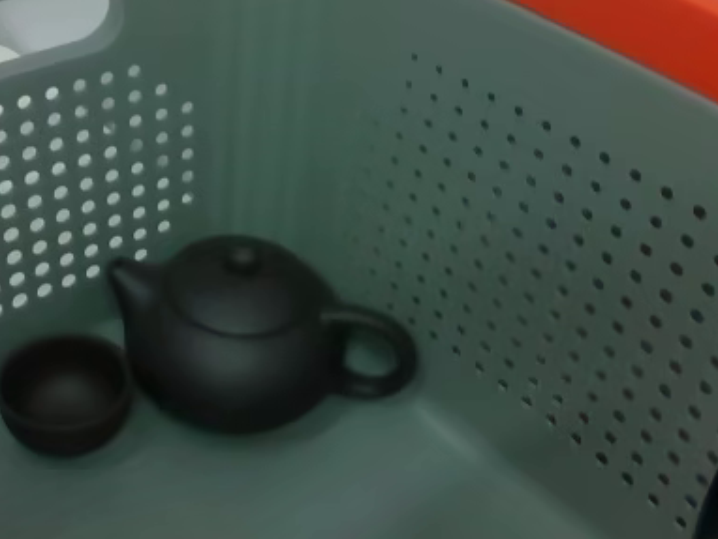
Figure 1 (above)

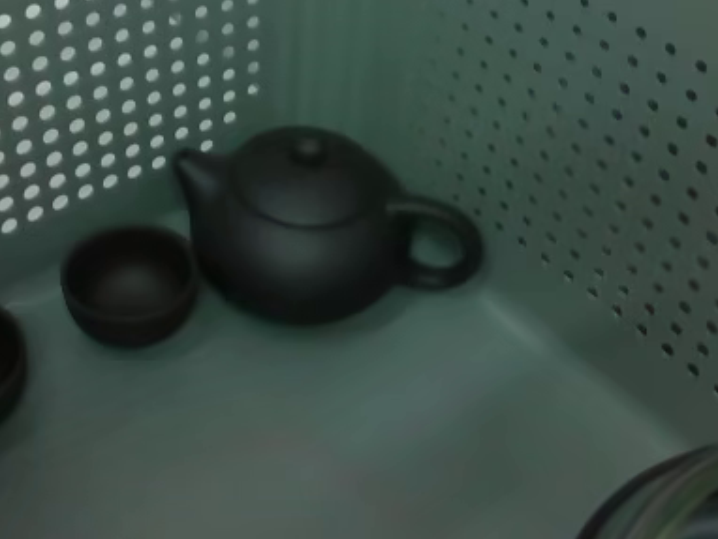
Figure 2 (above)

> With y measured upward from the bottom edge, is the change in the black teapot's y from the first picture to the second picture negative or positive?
Positive
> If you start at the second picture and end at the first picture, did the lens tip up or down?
Up
